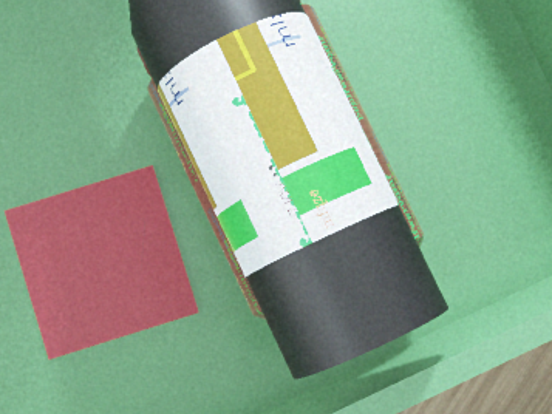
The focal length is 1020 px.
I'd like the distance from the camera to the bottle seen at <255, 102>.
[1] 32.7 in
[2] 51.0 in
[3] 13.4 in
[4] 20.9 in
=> [3] 13.4 in
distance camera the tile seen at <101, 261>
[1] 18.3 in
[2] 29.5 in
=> [1] 18.3 in
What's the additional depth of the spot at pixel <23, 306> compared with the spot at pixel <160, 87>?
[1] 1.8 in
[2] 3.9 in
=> [2] 3.9 in
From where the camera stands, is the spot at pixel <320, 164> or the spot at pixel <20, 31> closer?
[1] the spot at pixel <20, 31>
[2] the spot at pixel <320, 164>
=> [2] the spot at pixel <320, 164>
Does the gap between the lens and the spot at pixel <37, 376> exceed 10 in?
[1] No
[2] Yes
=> [2] Yes
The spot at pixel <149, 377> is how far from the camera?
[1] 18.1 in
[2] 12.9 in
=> [1] 18.1 in
